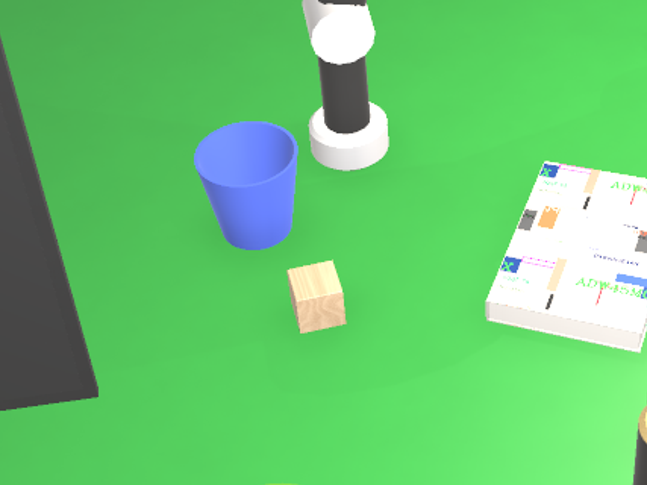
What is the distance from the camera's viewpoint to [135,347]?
1.220m

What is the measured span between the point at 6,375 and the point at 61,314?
0.228ft

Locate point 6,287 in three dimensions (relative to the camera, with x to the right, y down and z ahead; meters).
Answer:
(-0.207, 0.029, 0.952)

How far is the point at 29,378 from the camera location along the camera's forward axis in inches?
39.81

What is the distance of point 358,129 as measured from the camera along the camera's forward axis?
1.351 meters

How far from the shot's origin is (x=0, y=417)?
1.176 meters

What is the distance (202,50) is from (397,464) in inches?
23.40

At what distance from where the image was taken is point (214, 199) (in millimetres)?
1259

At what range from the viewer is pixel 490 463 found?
1100 millimetres

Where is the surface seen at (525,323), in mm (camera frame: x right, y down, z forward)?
(166, 67, 1197)

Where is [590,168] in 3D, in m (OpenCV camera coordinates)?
(0.240, -0.066, 1.304)

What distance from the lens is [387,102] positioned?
1439 mm

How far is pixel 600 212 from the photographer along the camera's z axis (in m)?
1.260

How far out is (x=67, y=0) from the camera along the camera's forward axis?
5.339 feet
